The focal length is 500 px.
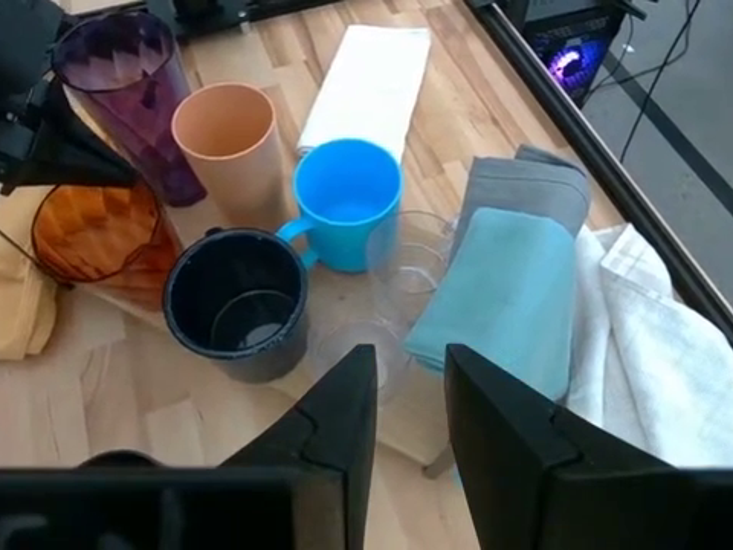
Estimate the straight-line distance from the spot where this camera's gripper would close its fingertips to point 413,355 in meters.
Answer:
0.214

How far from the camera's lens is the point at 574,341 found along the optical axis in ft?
1.358

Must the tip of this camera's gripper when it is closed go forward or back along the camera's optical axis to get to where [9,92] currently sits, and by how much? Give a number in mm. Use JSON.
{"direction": "forward", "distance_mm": 160}

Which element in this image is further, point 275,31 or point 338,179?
point 275,31

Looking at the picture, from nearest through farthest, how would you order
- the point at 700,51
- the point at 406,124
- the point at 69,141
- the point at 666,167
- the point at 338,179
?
the point at 69,141 < the point at 338,179 < the point at 406,124 < the point at 666,167 < the point at 700,51

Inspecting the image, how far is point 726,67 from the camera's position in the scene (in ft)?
6.282

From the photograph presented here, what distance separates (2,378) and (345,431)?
0.524 metres

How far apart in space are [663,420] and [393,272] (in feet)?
0.814

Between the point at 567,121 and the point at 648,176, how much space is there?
1.320 meters

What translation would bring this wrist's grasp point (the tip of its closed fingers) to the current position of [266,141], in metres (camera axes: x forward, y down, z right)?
(0.257, -0.118, -0.085)

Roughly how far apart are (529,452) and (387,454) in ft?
1.268

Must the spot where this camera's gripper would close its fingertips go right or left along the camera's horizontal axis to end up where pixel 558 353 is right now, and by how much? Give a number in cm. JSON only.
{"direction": "right", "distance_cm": 10.5}

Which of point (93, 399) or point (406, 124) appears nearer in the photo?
point (93, 399)

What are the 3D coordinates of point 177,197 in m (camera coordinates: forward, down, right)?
(0.481, -0.075, -0.182)

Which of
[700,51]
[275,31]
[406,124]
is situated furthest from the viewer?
[700,51]

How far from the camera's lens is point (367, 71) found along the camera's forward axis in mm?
643

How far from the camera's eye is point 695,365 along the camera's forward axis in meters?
0.380

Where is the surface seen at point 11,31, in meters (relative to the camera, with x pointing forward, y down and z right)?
(0.256, -0.125, -0.183)

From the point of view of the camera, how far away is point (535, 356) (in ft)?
0.919

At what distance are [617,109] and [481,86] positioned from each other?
1467 mm

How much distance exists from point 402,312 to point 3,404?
37.2 cm

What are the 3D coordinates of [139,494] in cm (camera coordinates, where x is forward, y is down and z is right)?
(3.5, 1.6, -1.6)

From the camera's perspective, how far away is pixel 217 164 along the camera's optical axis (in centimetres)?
36.0

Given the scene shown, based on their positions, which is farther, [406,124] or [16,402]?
[406,124]

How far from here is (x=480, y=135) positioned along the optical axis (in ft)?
1.965

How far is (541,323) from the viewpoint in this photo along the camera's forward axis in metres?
0.287

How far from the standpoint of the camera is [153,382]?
0.459m
